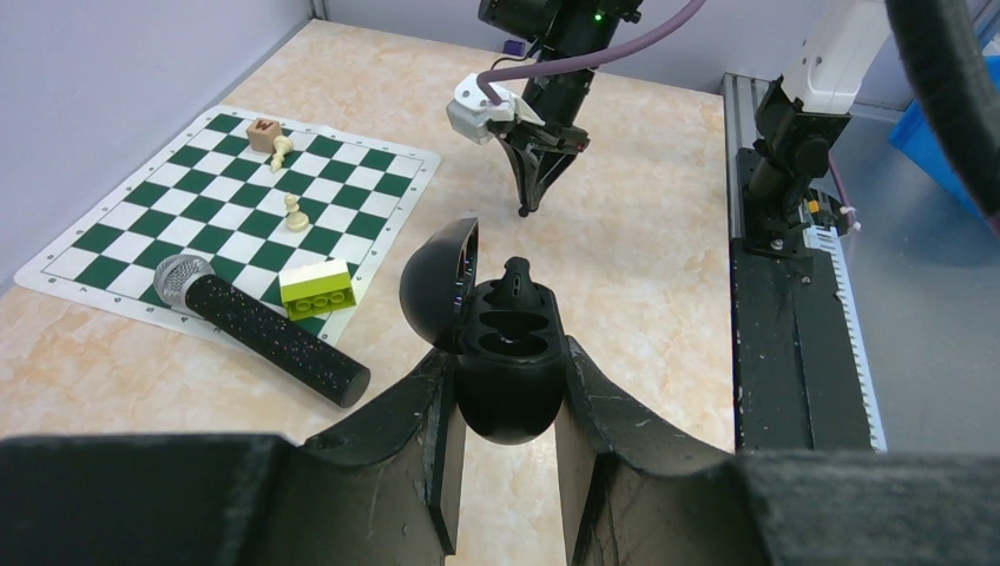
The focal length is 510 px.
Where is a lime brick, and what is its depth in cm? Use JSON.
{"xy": [316, 287], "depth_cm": 48.1}
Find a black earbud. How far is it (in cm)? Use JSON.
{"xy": [514, 278], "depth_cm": 13.3}
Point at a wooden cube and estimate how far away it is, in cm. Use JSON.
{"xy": [263, 127], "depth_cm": 63.3}
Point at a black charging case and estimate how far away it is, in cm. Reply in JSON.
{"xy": [511, 407], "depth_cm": 10.3}
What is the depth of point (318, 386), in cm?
42.5
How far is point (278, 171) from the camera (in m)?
0.62
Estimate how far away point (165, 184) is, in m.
0.60
